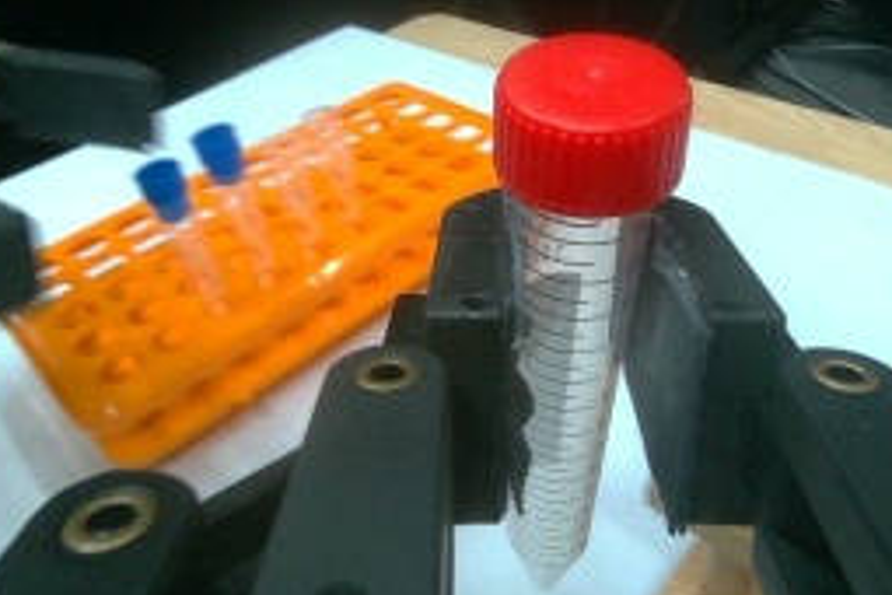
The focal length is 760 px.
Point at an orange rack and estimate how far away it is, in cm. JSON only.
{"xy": [155, 358], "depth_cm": 28.6}
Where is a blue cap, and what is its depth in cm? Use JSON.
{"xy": [215, 141], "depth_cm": 27.6}
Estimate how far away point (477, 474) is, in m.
0.077
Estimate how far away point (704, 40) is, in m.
1.626
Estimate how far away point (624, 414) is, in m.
0.303
